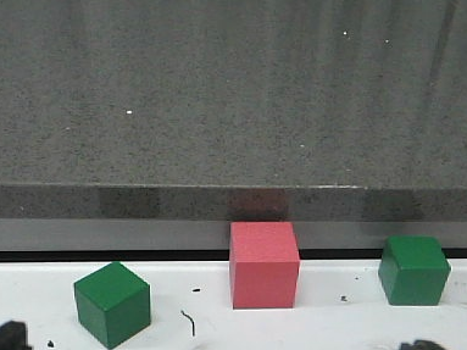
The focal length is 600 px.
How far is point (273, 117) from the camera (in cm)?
68.6
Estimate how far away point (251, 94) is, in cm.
73.3
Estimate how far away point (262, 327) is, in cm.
55.7
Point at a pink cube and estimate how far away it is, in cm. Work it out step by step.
Position in the image: (263, 248)
Edges: (264, 222), (264, 307)
Size in the image = 307 - 222 = 85 px
Real size ~ 8.2 cm
Distance from the camera = focal length * real size / size in the image = 600 * 8.2 / 85 = 57.9 cm
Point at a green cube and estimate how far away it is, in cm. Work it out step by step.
Position in the image: (111, 296)
Edges: (80, 323), (146, 282)
Size in the image = sqrt((146 - 80)**2 + (323 - 282)**2) = 78 px
Real size ~ 7.2 cm
Distance from the camera = focal length * real size / size in the image = 600 * 7.2 / 78 = 55.4 cm
